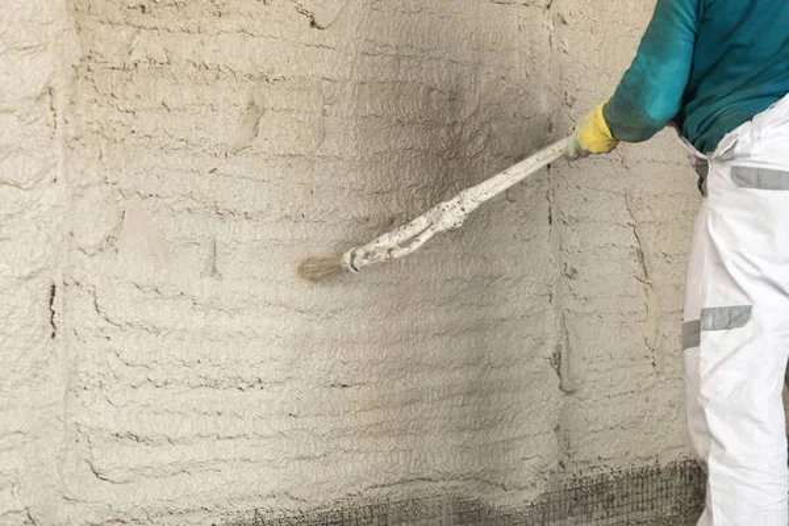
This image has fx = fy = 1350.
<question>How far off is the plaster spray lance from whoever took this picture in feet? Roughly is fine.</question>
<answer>Approx. 9 feet</answer>
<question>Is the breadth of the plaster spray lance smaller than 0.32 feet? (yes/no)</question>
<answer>Yes</answer>
